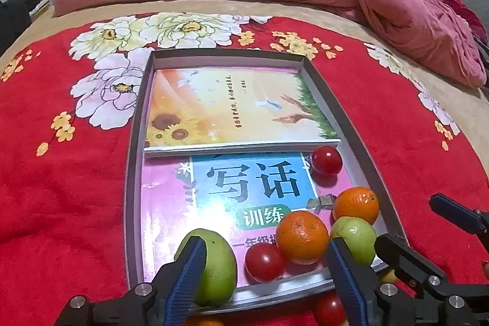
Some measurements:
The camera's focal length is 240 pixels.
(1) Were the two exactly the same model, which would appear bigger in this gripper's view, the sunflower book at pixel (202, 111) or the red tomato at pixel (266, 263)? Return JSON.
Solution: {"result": "the red tomato"}
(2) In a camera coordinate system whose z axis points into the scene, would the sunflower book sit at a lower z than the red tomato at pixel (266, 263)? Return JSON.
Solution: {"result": "no"}
